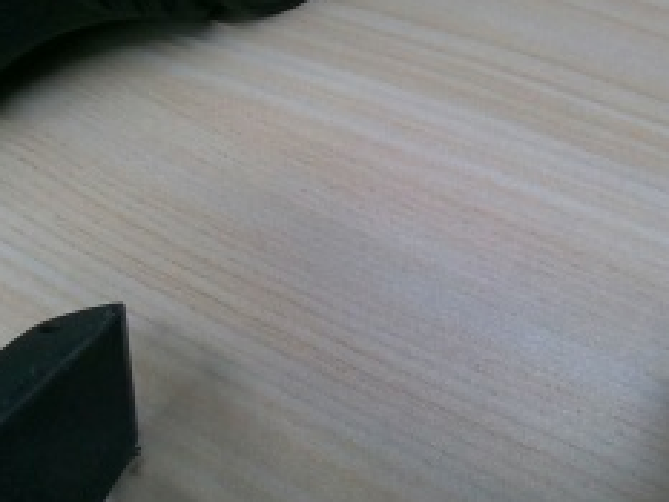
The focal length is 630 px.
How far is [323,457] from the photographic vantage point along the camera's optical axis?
0.096 meters

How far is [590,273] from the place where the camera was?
109mm

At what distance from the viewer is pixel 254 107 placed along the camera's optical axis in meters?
0.132

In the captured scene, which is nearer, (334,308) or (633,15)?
(334,308)

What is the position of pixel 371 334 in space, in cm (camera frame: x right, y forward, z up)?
(0.7, 10.6, -1.4)

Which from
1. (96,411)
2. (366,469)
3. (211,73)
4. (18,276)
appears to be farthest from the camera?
(211,73)

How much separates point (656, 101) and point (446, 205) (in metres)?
0.051

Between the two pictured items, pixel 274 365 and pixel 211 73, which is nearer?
pixel 274 365

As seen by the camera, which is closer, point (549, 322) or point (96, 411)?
point (96, 411)

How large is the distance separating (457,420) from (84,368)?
0.187 feet

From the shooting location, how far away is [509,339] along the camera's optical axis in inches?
4.09

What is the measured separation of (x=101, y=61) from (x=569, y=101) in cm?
10.1

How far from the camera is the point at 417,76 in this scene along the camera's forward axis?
0.134 meters

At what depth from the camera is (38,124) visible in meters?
0.133

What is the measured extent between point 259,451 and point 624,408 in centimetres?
5.9

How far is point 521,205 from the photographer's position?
0.383 ft

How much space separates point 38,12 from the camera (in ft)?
0.385

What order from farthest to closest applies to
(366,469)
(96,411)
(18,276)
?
1. (18,276)
2. (366,469)
3. (96,411)

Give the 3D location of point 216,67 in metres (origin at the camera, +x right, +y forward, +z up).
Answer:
(-0.025, 0.138, 0.040)

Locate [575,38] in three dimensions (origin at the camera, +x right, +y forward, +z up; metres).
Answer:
(0.053, 0.137, 0.047)

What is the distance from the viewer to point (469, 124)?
0.127m

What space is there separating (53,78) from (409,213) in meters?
0.083
